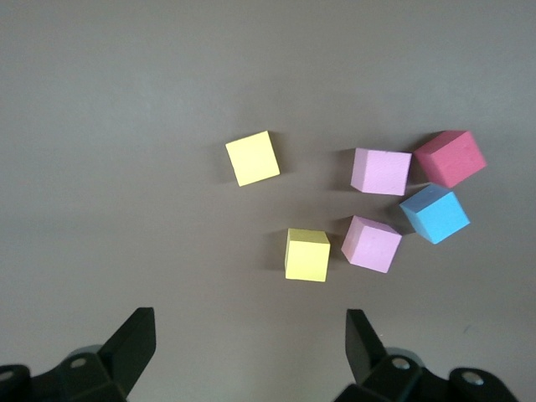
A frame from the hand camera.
Prompt: Is the pink block @ 371,243 located at the right of the gripper, in this picture? Yes or no?
Response: Yes

Prompt: In which direction and by how much should the end effector translate sideways to align with the blue block @ 434,211 (centimeters)?
Response: Right: 25cm

Prompt: Gripper-frame vertical error to the yellow block @ 252,155 (centimeters)?
Response: Up: 10cm

Prompt: The pink block @ 371,243: still ahead of the fingertips after they advance 60cm in the direction they face? Yes or no?
Response: No

Prompt: How far in front of the tool tip does the yellow block @ 252,155 sit along the gripper's axis, ignoring sideways offset (centimeters)?
Response: About 30cm

